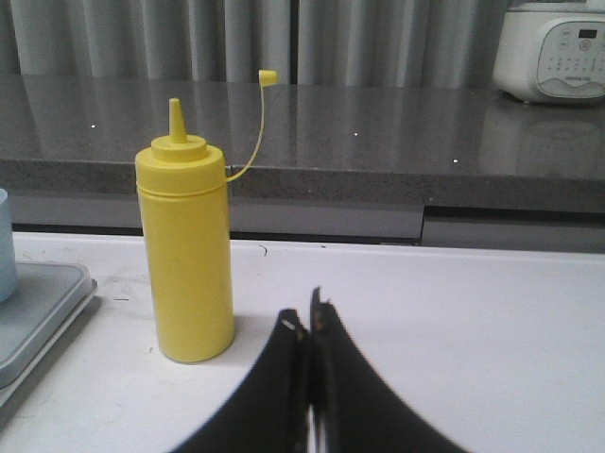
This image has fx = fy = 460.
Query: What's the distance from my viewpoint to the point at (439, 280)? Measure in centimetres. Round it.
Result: 49 cm
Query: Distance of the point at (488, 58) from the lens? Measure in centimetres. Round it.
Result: 107 cm
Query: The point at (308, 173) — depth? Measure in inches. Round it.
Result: 21 in
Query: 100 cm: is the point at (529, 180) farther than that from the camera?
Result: no
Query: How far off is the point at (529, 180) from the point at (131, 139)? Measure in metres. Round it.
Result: 0.49 m
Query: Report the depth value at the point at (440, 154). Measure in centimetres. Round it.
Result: 60 cm
